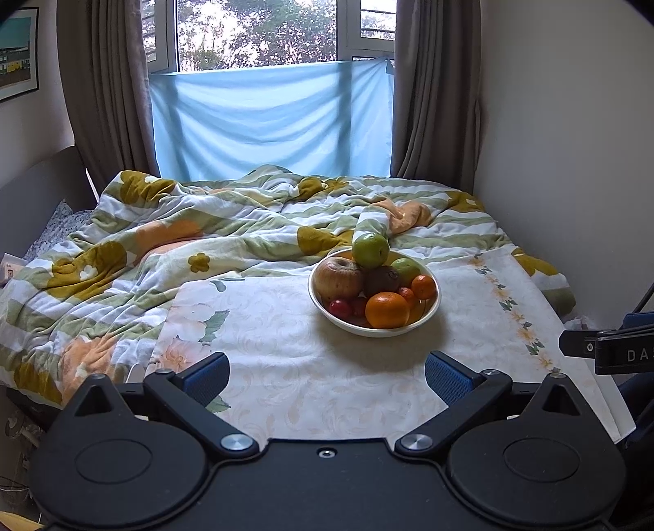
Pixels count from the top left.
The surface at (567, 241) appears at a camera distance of 31 in.
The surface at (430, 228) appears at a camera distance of 40 in.
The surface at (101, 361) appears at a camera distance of 22 in.
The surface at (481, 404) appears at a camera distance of 3 in.
